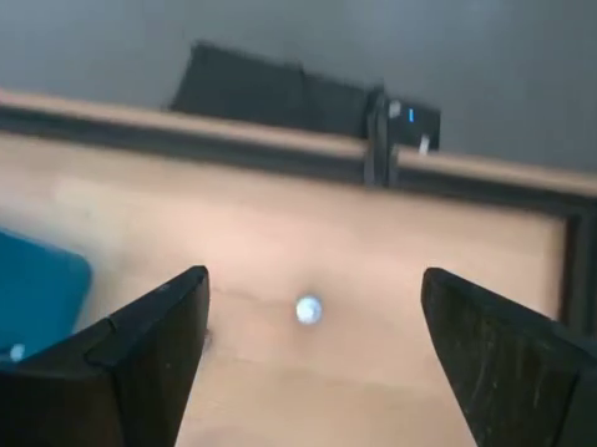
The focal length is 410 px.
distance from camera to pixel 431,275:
10 cm
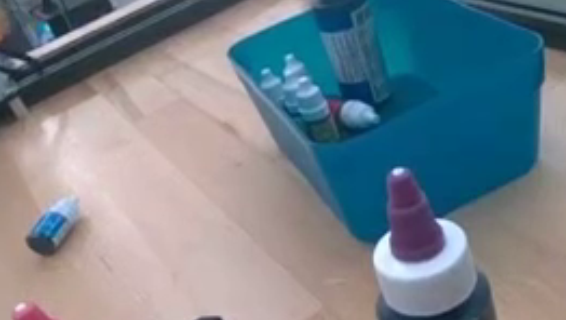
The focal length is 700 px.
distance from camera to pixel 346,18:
42 cm
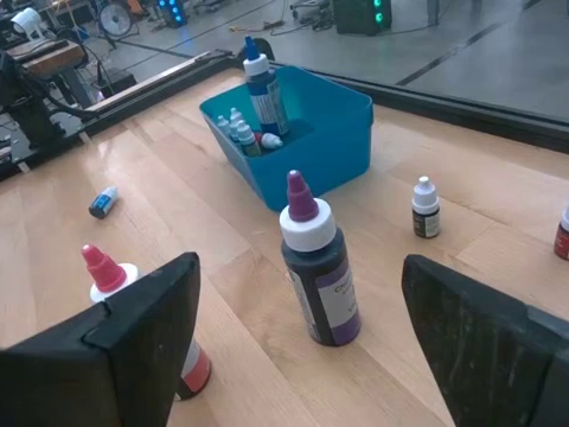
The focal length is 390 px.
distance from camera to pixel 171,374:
8 cm
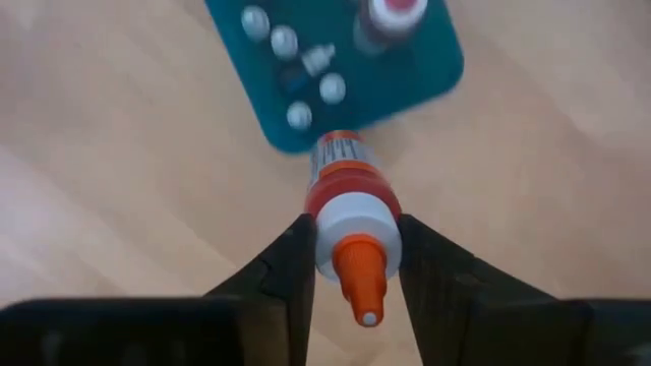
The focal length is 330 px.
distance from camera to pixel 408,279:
9 cm
